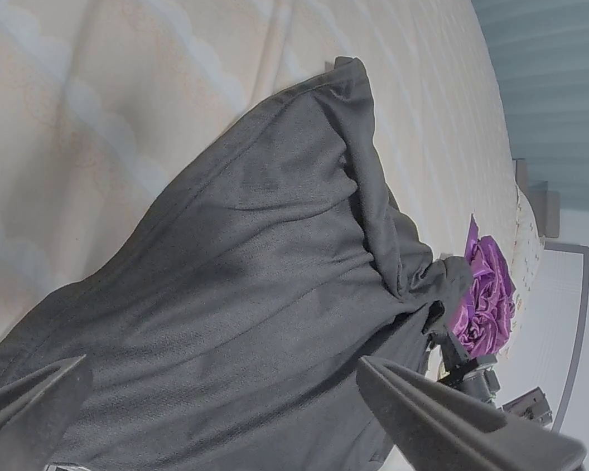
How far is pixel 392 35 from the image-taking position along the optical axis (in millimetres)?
315

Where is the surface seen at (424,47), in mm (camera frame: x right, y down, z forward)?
(213, -280, 393)

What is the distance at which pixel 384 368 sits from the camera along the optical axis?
0.091 m

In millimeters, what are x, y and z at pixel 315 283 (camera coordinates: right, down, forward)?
(17, 37, 227)

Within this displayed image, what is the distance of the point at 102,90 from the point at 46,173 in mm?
50

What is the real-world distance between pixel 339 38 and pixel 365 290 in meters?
0.239

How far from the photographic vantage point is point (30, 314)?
95mm

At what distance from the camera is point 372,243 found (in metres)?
0.277

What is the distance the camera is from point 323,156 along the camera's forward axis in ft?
0.720

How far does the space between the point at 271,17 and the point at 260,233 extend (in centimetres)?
16.0

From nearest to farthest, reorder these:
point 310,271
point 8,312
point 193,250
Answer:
point 8,312
point 193,250
point 310,271

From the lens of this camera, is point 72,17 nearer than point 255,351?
Yes

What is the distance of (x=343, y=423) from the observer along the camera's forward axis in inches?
12.10

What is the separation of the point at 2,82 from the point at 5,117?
17mm

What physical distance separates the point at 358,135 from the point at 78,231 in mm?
217

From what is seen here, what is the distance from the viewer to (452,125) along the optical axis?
0.487 m

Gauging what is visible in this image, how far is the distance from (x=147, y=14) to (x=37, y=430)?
0.192 metres

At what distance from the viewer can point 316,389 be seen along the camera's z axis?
251mm

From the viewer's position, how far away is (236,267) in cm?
17.2

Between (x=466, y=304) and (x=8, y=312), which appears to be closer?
(x=8, y=312)

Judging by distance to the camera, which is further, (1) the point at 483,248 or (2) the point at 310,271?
(1) the point at 483,248

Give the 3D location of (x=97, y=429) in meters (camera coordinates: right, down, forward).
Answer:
(-0.100, 0.109, 0.115)

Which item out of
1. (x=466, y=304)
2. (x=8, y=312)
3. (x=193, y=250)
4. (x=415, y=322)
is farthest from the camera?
(x=466, y=304)
